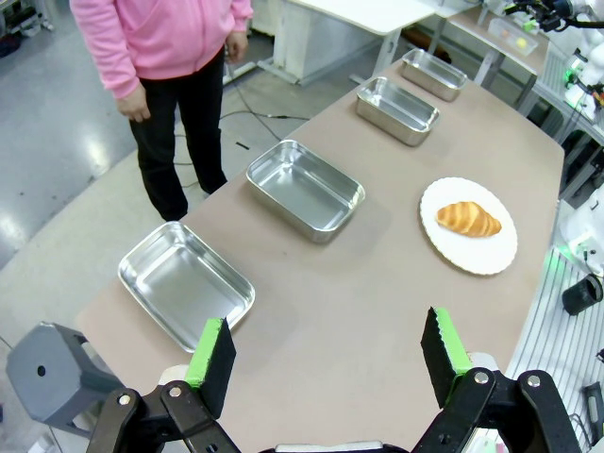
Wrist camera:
(1) For this image, determine the depth of the bread seen at <469, 220>. In centimeters, please. Return JSON.
Solution: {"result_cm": 58.4}
(2) For this image, determine the depth of point <132, 245>. In centimeters, please. Return JSON.
Solution: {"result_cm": 151.8}
(3) For this image, determine the depth of point <230, 276>. In centimeters, please. Return JSON.
Solution: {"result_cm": 47.9}
(4) For this image, determine the depth of point <553, 197>. In centimeters, please. Return JSON.
Solution: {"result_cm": 72.4}
